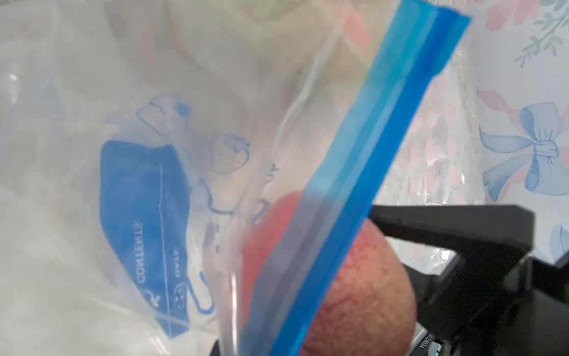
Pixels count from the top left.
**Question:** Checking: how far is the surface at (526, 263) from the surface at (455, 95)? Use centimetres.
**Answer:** 44 cm.

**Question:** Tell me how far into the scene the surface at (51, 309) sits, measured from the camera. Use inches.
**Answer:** 7 in.

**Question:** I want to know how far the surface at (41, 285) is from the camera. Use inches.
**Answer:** 7 in.

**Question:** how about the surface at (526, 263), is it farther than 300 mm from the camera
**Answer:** No.

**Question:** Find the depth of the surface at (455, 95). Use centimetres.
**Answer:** 52 cm.

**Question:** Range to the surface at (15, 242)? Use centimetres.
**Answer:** 16 cm.

